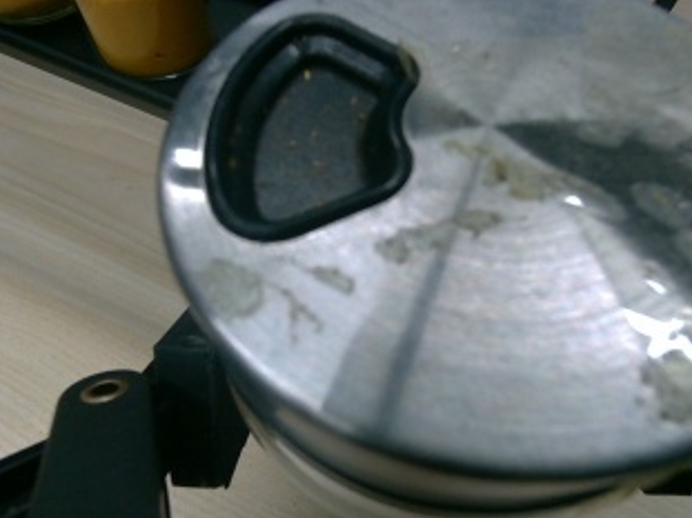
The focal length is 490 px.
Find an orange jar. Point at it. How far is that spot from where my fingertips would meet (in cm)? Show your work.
Where the fingertips would meet: pixel (406, 292), depth ≈ 11.2 cm
Orange jar: pixel (152, 32), depth ≈ 22.2 cm
Ahead = object depth − fingertip depth = 22.2 − 11.2 = 11.0 cm
Right of the fingertips ≈ -10.9 cm
Down from the fingertips ≈ -11.4 cm
Distance = √(ahead² + right² + down²) = √(11.0² + (-10.9)² + (-11.4)²) = 19.2 cm
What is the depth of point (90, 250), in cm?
23.1
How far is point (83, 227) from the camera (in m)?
0.24
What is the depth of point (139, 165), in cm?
26.1
